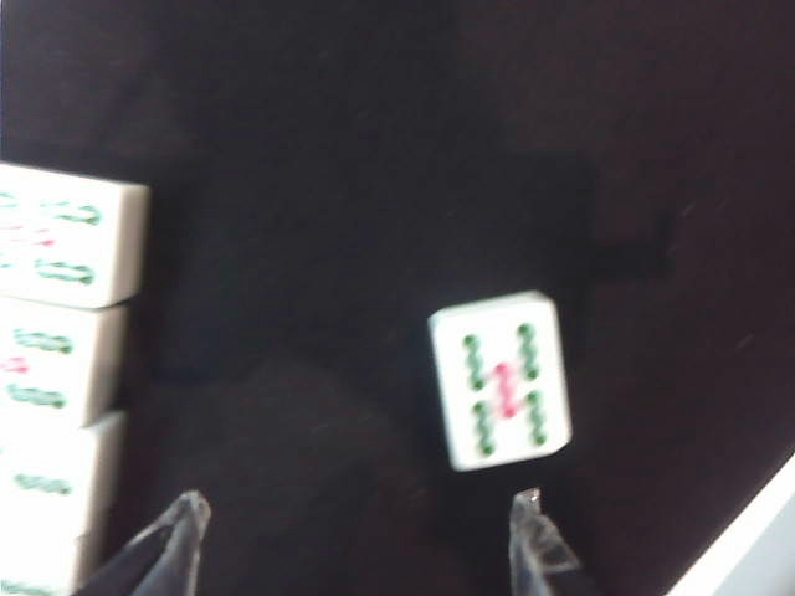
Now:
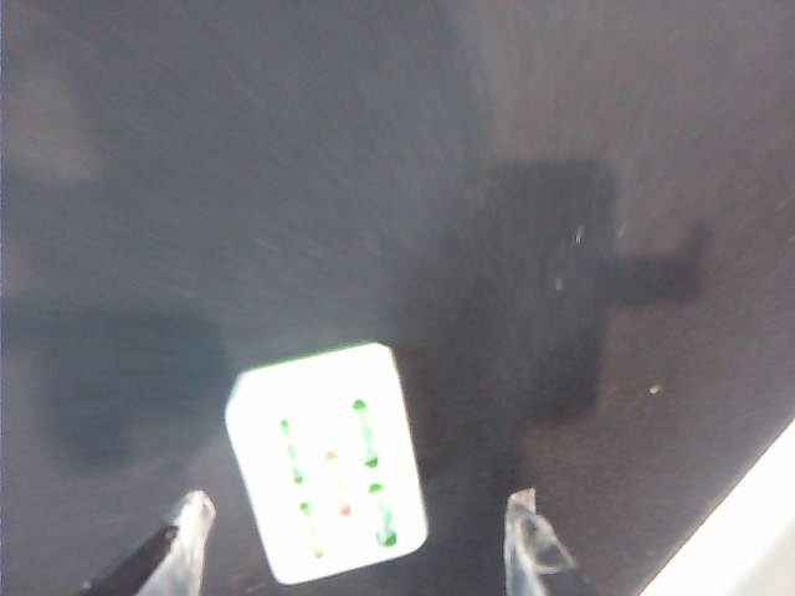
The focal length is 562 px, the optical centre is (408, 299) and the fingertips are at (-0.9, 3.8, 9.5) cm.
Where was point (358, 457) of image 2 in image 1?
[521, 371]
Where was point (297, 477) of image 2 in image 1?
[476, 384]
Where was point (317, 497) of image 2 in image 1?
[488, 401]
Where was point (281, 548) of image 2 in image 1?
[462, 440]
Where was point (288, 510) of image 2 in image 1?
[468, 410]
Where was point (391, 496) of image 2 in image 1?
[544, 403]
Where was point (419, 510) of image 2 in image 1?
[565, 417]
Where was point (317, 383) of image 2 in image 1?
[494, 313]
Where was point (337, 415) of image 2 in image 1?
[508, 337]
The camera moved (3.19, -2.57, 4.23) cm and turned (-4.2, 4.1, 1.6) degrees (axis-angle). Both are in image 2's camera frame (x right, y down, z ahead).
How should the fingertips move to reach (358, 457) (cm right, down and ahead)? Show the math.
In image 1: (521, 371)
Lens distortion: small
Without the rotation = (521, 371) rotated by (4.2, -4.1, -1.6) degrees = (480, 326)
Disparity in y = 326 - 457 = -131 px
Pixels from centre = 326 - 299 = 27 px
Depth = (focal length · move down - pixels from centre · move ahead) / disparity = (562 · (-2.57) - 27 · 4.23) / (-131) = (-1444.34 - 114.21) / (-131) = -1558.55 / (-131) = 11.9 cm
Right of the camera = (x - centre x) · depth / focal length = (358 - 408) · 11.9 / 562 = -1.1 cm
Down from the camera = (y - centre y) · depth / focal length = (457 - 299) · 11.9 / 562 = 3.3 cm
Offset = (right, down, depth) - fingertips = (-1.1, 3.3, 11.9) - (-0.9, 3.8, 9.5) = (-0.2, -0.5, 2.4) cm
Between the fingers? no
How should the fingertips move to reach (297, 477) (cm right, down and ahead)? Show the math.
In image 1: (476, 384)
Lens distortion: small
Without the rotation = (476, 384) rotated by (4.2, -4.1, -1.6) degrees = (437, 341)
Disparity in x = 437 - 297 = 140 px
Pixels from centre = 437 - 408 = 29 px
Depth = (focal length · move right - pixels from centre · move ahead) / disparity = (562 · 3.19 - 29 · 4.23) / 140 = (1792.78 - 122.67) / 140 = 1670.11 / 140 = 11.9 cm
Right of the camera = (x - centre x) · depth / focal length = (297 - 408) · 11.9 / 562 = -2.4 cm
Down from the camera = (y - centre y) · depth / focal length = (477 - 299) · 11.9 / 562 = 3.8 cm
Offset = (right, down, depth) - fingertips = (-2.4, 3.8, 11.9) - (-0.9, 3.8, 9.5) = (-1.5, 0.0, 2.4) cm
Between the fingers? no
